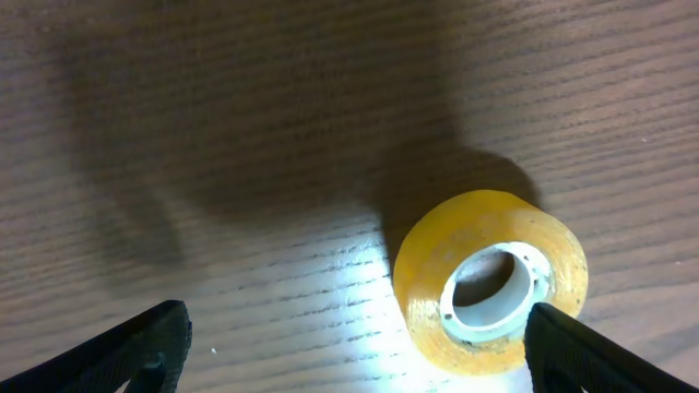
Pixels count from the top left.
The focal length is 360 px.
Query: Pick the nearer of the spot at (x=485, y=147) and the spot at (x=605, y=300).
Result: the spot at (x=485, y=147)
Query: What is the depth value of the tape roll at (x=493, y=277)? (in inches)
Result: ~4.8 inches
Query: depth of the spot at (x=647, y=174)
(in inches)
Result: ~4.6 inches
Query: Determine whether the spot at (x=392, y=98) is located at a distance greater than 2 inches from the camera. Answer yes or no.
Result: yes
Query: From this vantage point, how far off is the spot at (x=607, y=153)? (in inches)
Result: ~4.5 inches
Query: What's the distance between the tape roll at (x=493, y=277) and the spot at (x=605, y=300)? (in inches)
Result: ~1.8 inches
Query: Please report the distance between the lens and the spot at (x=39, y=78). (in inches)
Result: ~3.7 inches
